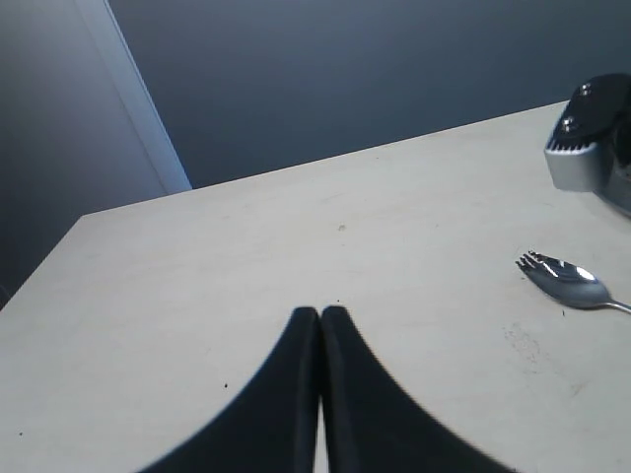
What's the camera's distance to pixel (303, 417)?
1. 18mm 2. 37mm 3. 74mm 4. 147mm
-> 3
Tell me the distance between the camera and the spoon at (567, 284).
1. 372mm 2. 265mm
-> 1
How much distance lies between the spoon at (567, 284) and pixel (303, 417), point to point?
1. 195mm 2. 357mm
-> 2
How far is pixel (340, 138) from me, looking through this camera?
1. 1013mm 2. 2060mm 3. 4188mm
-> 1
